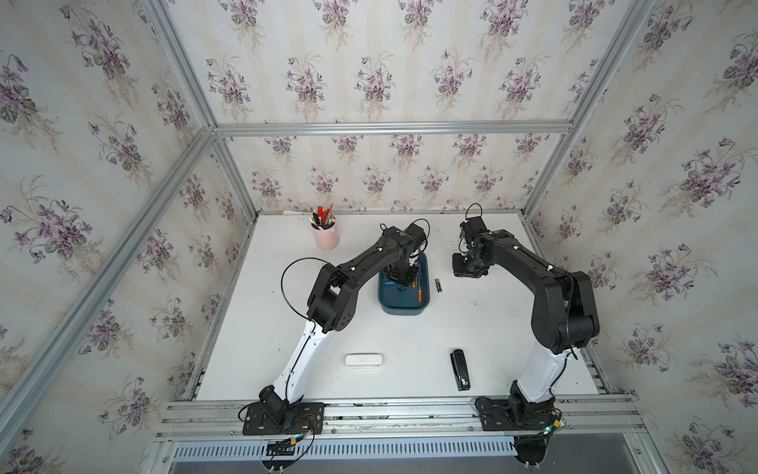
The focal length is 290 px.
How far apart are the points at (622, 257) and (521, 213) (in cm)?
47.1
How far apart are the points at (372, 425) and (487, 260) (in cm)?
51.2
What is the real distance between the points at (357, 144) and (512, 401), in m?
0.900
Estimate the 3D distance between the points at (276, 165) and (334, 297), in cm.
67.4
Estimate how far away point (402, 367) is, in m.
0.834
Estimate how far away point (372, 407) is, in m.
0.780
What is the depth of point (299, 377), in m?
0.633
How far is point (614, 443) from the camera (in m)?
0.721
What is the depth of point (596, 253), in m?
0.920
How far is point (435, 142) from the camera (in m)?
1.045
